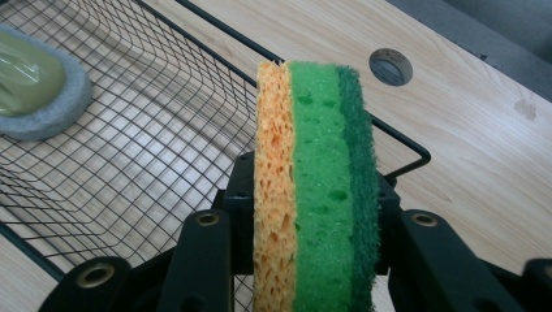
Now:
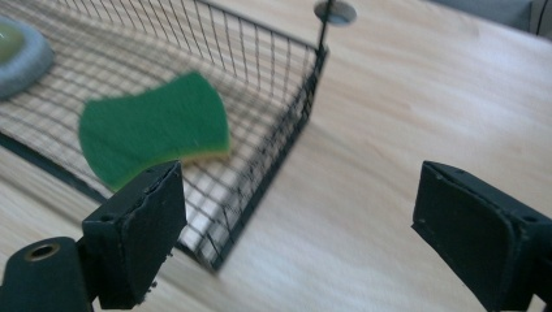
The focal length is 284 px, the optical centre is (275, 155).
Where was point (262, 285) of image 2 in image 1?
out of view
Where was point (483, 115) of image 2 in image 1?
[520, 219]
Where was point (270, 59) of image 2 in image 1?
hidden
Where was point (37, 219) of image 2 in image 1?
hidden
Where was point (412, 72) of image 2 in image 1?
[458, 157]
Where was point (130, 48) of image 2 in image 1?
[170, 86]
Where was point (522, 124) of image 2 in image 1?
out of view
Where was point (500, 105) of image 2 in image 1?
[539, 210]
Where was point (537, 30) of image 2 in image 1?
out of view
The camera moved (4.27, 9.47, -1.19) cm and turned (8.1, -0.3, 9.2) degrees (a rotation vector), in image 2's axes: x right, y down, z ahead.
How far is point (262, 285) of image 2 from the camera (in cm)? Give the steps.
In image 1: out of view, so can't triangulate
Depth by eye ≈ 17.9 cm
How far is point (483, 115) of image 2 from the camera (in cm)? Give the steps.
In image 1: (520, 219)
Lens distortion: small
Corrected for the turn = (520, 219) rotated by (-8.1, 0.3, -9.2) degrees = (541, 221)
Shift in y = 221 - 115 = 106 px
Pixels from centre = 221 - 155 = 66 px
Depth = (focal length * move down - pixels from centre * move ahead) / shift = (284 * 9.47 - 66 * (-1.19)) / 106 = (2689.48 - (-78.54)) / 106 = 2768.02 / 106 = 26.1 cm
